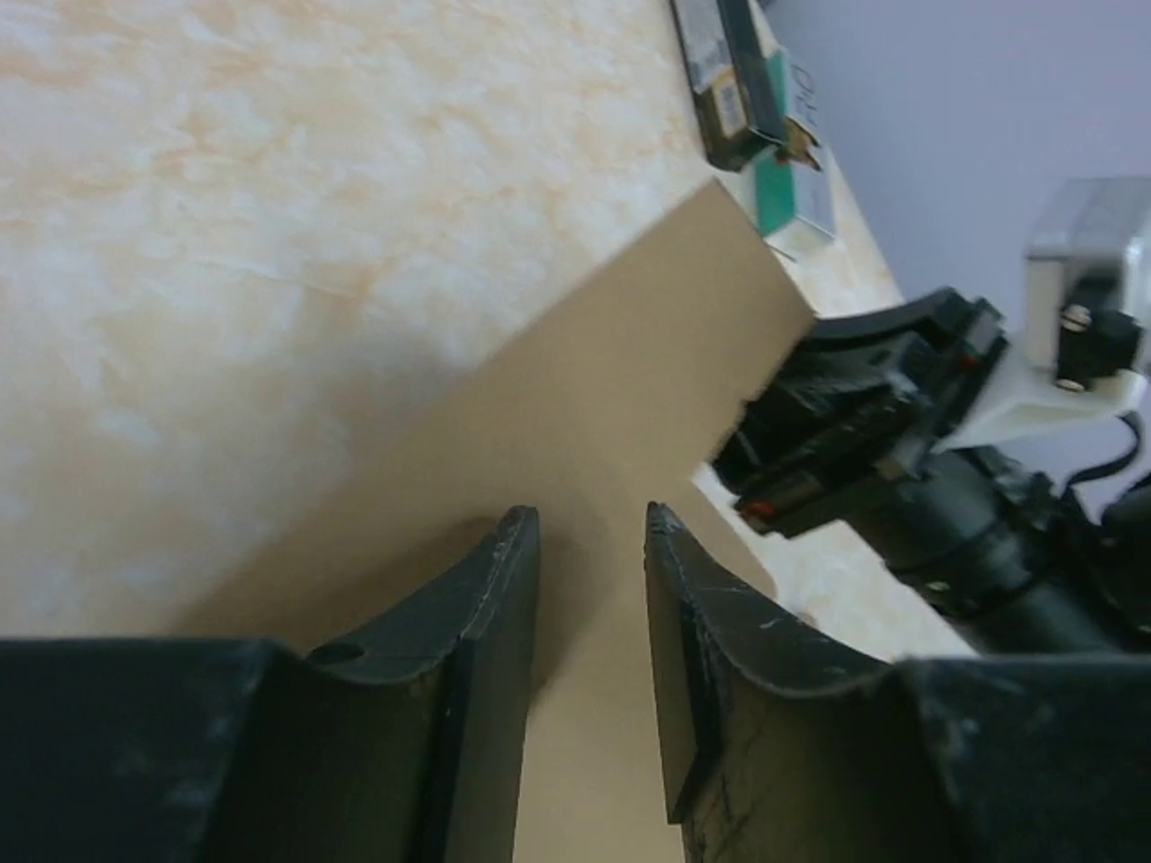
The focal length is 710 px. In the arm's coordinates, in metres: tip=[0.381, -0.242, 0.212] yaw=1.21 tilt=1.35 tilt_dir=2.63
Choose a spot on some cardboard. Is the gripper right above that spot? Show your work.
Cardboard: pixel (588, 421)
Spot straight below the gripper: (565, 533)
Offset right in the picture ≈ 0.004 m
Offset up in the picture ≈ 0.028 m
Picture right, in the arm's axes = (cos(yaw), sin(yaw)) = (cos(1.21), sin(1.21)) = (0.353, 0.936)
Picture up, in the arm's axes = (-sin(yaw), cos(yaw)) = (-0.936, 0.353)
Move = offset right × picture right + offset up × picture up = 0.004 × (0.353, 0.936) + 0.028 × (-0.936, 0.353) = (-0.025, 0.014) m
New position = tip + move = (0.381, -0.242) + (-0.025, 0.014) = (0.356, -0.228) m
Length of the move = √((-0.025)² + 0.014²) = 0.029 m
Lined up (within 0.02 m)? 0.029 ≥ 0.02, so no
